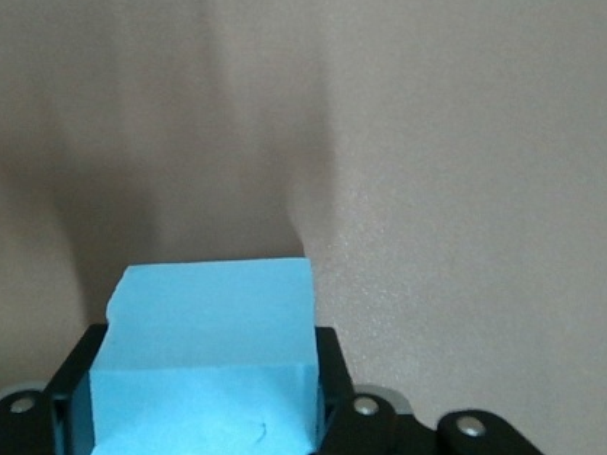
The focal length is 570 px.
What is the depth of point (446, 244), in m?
0.184
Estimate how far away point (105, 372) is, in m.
0.128
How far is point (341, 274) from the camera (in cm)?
18.5
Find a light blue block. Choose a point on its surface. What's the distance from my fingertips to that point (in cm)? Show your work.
Where the fingertips would meet: pixel (210, 374), depth ≈ 16.4 cm
Light blue block: pixel (204, 374), depth ≈ 12.7 cm
Forward = object depth - fingertip depth = 12.7 - 16.4 = -3.7 cm
Right of the fingertips ≈ 0.1 cm
Down from the fingertips ≈ -1.4 cm
Straight-line distance = √(forward² + right² + down²) = √((-3.7)² + 0.1² + (-1.4)²) = 4.0 cm
